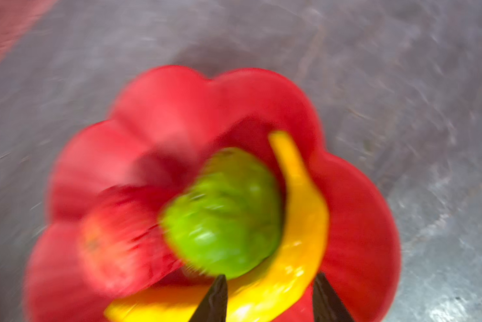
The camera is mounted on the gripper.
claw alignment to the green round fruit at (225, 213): left: 0.020 m, up: 0.014 m
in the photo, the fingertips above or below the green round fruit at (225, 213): below
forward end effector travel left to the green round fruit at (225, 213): 0.030 m
